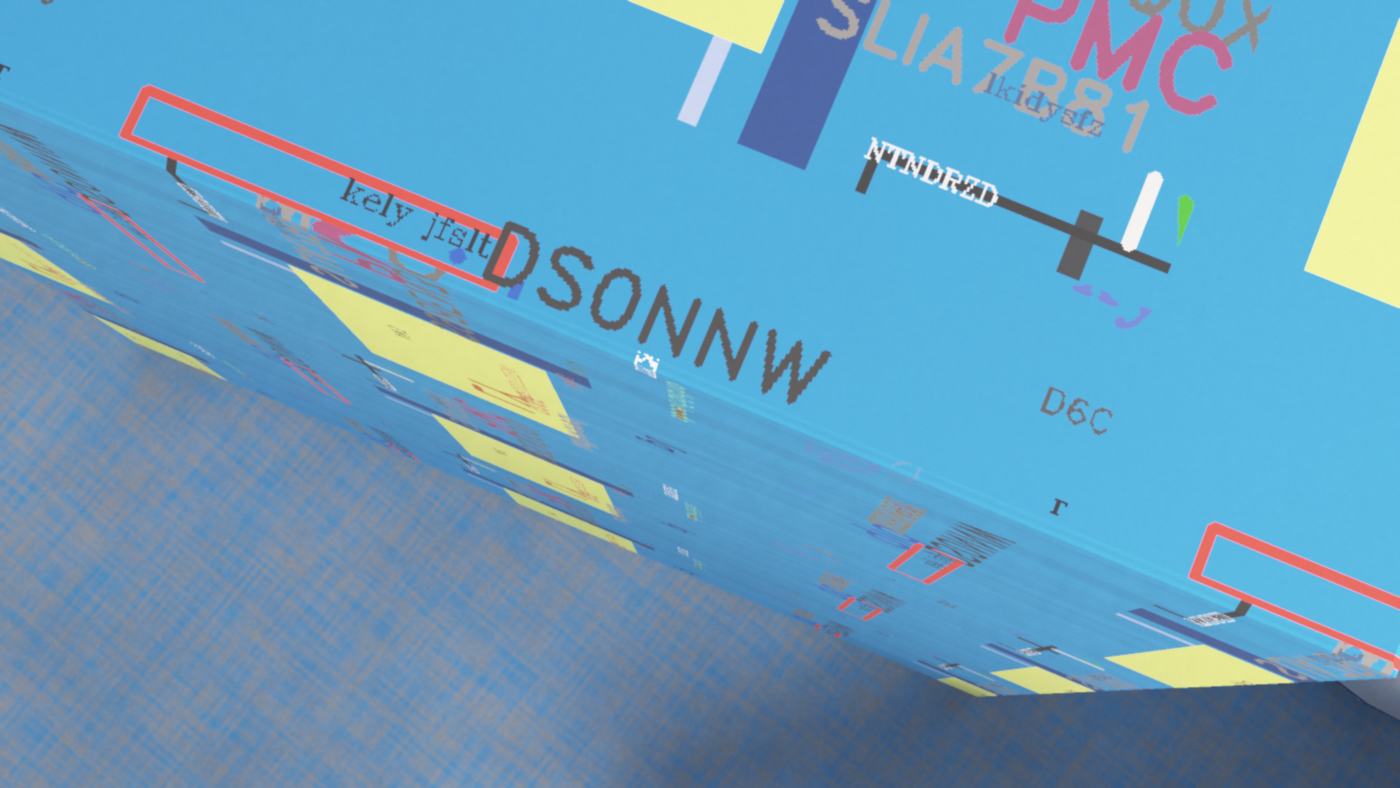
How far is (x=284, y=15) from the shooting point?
0.138 meters

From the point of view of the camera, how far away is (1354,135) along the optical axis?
0.135 m

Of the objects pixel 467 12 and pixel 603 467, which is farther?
pixel 603 467

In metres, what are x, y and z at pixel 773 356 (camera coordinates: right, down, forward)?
(0.005, -0.003, 0.133)

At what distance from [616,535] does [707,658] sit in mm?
36

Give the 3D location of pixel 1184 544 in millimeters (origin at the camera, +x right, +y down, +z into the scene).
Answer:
(33, 10, 131)

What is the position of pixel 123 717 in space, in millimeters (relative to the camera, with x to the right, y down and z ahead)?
(-103, 58, 340)

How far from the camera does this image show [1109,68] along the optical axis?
0.136 meters

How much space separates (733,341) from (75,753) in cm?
24.4

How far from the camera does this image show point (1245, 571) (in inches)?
5.14

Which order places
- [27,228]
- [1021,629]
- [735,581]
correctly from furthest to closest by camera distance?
[735,581]
[27,228]
[1021,629]

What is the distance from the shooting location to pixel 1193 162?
0.135 meters

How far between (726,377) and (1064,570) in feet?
0.106

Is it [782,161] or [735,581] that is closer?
[782,161]

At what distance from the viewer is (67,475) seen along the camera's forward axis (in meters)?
0.347

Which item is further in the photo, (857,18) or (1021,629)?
(1021,629)

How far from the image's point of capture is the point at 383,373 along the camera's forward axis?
0.705 ft

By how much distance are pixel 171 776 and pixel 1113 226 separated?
0.251 metres

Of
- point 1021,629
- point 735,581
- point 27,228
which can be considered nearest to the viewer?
point 1021,629

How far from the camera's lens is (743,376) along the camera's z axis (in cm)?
13.3

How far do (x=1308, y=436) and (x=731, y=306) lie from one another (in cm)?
4.1

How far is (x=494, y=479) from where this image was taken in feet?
1.013

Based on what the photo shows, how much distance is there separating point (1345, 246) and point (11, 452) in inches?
10.80
